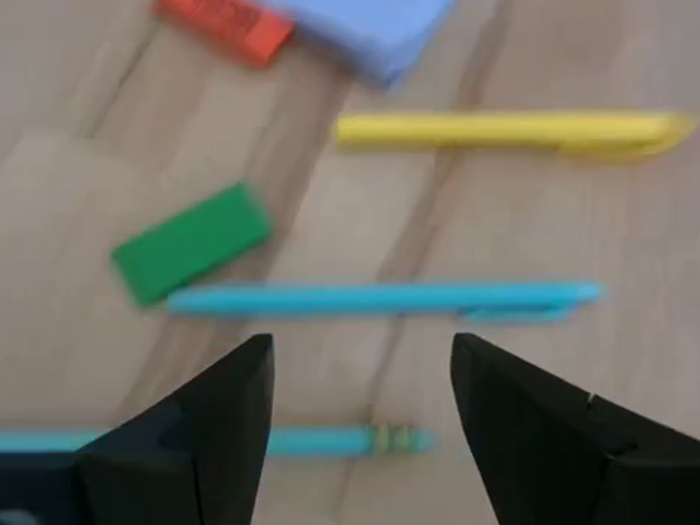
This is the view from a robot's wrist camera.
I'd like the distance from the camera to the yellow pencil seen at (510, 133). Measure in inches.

Approximately 7.1 inches

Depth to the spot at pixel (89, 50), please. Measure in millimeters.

Approximately 162 millimeters

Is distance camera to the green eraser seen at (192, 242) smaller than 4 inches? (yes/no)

No

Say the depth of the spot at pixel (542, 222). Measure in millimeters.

Approximately 181 millimeters

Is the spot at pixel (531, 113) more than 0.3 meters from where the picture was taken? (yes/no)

No

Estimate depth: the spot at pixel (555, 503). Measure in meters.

Approximately 0.070 meters

